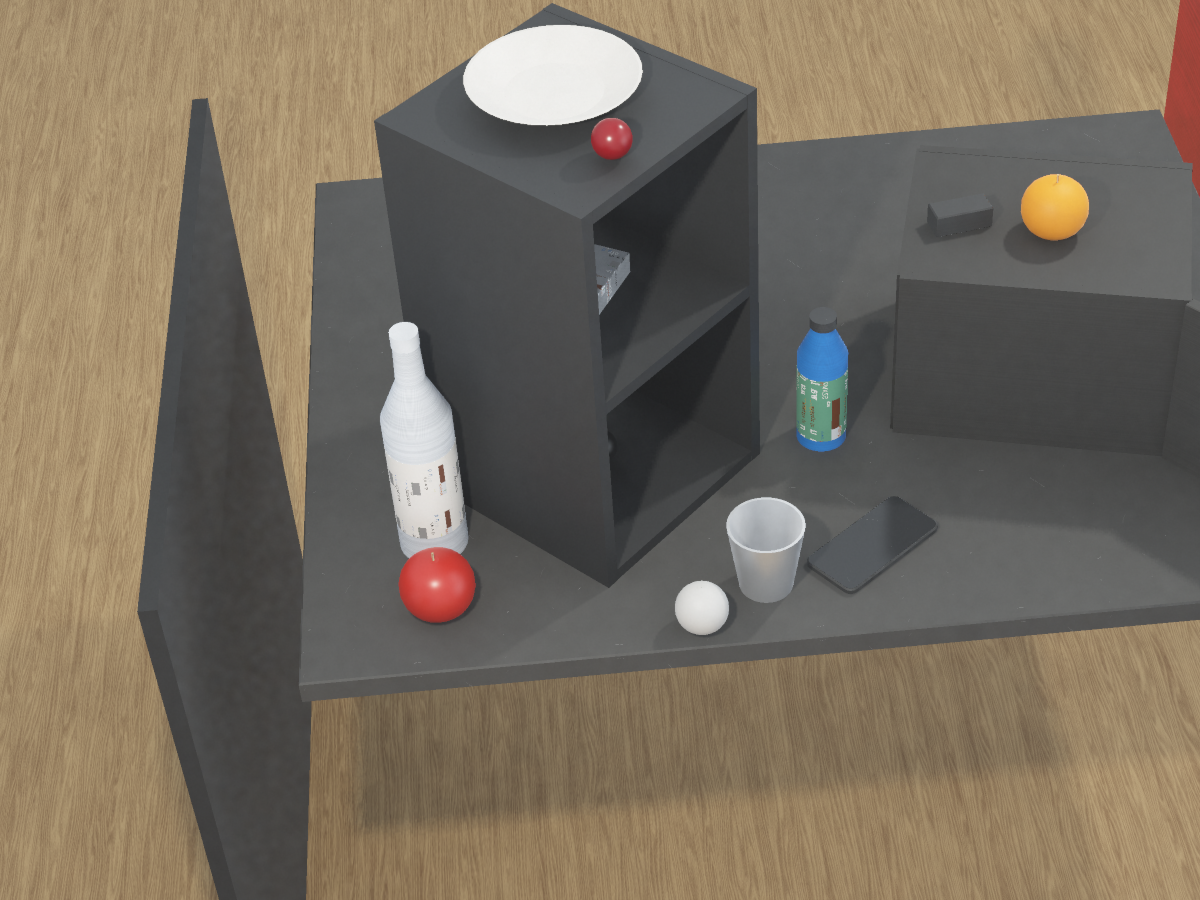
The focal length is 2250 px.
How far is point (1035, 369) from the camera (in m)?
2.48
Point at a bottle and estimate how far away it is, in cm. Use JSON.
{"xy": [822, 384], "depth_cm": 249.4}
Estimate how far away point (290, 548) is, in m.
3.35
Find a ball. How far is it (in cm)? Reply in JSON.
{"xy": [701, 607], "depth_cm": 232.8}
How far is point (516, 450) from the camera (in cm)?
239.3
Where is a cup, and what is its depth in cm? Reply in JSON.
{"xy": [766, 547], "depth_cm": 242.0}
